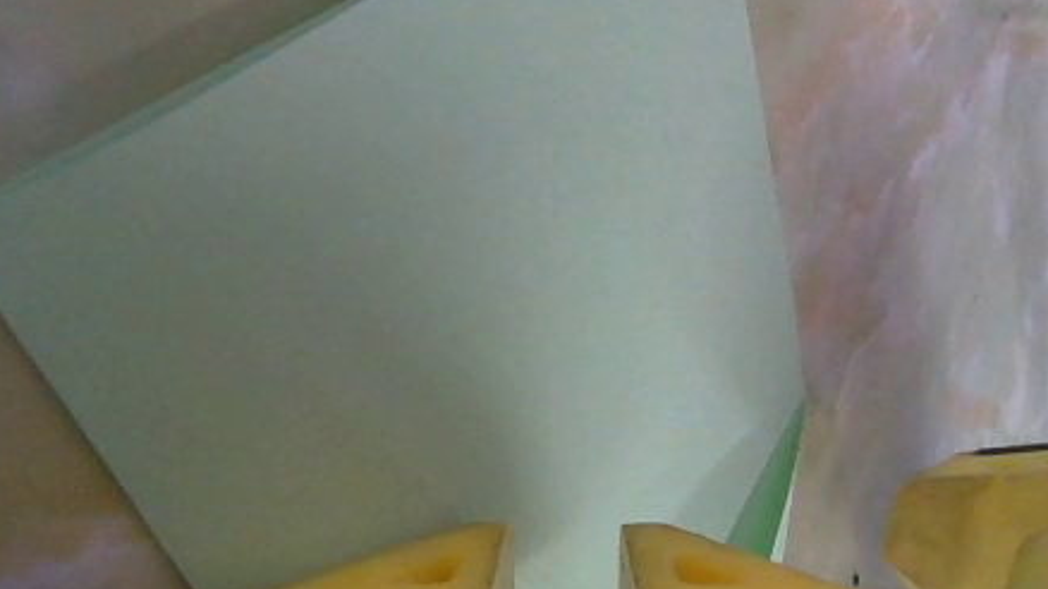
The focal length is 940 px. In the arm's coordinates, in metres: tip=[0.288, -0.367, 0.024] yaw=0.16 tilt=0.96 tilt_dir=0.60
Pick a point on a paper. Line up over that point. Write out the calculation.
Paper: pixel (460, 266)
Where the gripper would land: (490, 484)
Offset right in the image ≈ -0.005 m
Offset up in the image ≈ 0.025 m
Image right, in the arm's axes = (cos(yaw), sin(yaw)) = (cos(0.16), sin(0.16)) = (0.987, 0.159)
Image up, in the arm's axes = (-sin(yaw), cos(yaw)) = (-0.159, 0.987)
Move = offset right × image right + offset up × image up = -0.005 × (0.987, 0.159) + 0.025 × (-0.159, 0.987) = (-0.009, 0.024) m
Goal = tip + move = (0.288, -0.367) + (-0.009, 0.024) = (0.279, -0.343) m
Length of the move = √((-0.009)² + 0.024²) = 0.026 m
Already lined up (within 0.02 m)? 0.026 ≥ 0.02, so no
